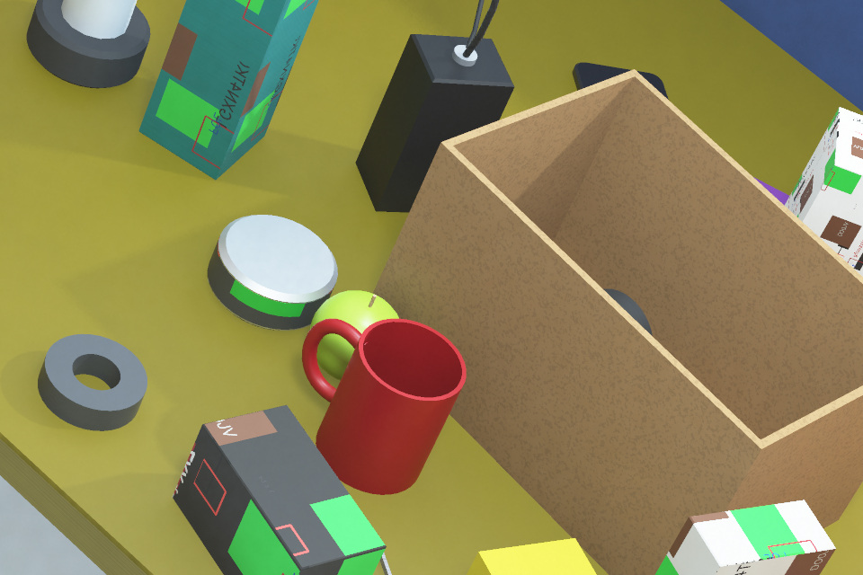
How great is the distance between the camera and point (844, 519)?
6.964 feet

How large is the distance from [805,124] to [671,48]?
4.92 inches

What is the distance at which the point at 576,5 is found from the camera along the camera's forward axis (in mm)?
2471

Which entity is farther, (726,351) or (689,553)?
(726,351)

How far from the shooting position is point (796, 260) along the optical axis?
2.070m

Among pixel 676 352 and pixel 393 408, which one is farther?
pixel 676 352

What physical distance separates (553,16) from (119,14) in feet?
1.406

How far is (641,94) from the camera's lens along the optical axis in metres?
2.123

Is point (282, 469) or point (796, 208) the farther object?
point (796, 208)

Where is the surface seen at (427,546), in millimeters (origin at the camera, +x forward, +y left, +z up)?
(1965, 3, -167)

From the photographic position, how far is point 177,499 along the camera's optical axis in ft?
6.282

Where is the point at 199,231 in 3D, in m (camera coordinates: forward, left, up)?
(2.113, 0.161, 0.039)

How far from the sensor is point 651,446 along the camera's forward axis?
194.2 centimetres

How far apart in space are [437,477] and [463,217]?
0.173 meters

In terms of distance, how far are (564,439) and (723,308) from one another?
0.197 m

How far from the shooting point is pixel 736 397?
7.035 feet

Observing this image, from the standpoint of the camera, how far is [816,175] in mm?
2135
